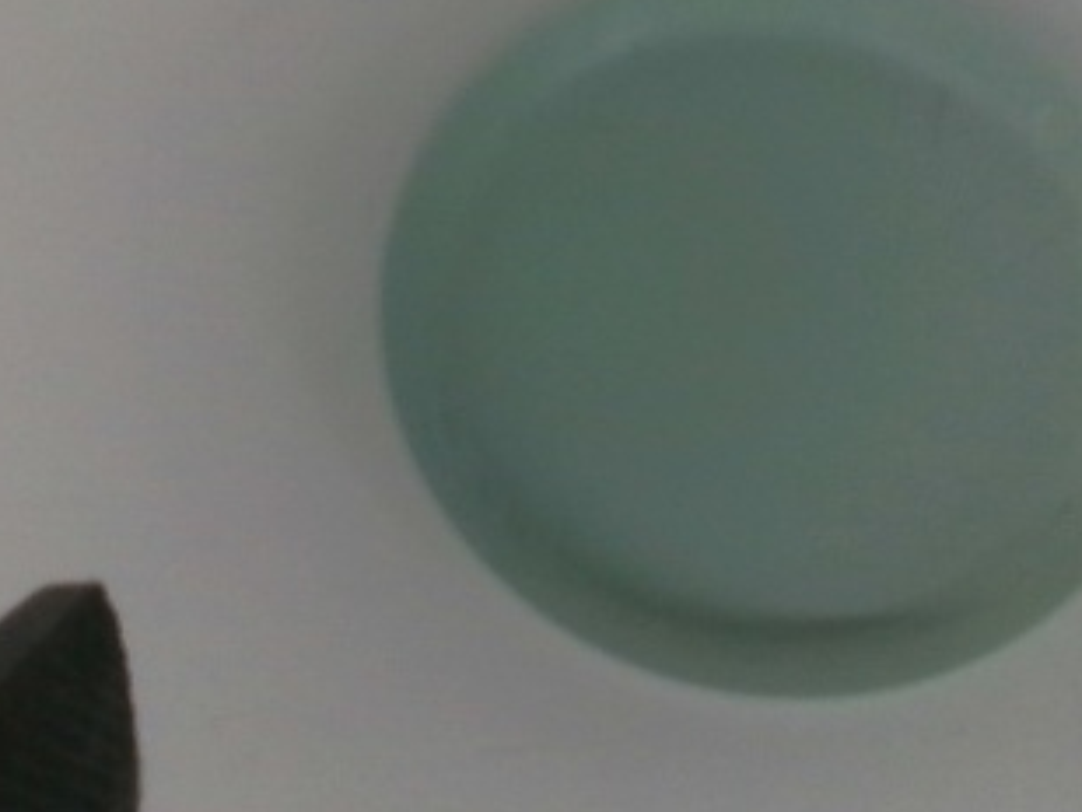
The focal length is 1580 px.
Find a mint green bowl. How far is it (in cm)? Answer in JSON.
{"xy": [782, 299], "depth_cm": 38.1}
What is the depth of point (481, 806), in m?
0.34
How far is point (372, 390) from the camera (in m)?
0.38
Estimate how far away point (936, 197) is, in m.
0.39
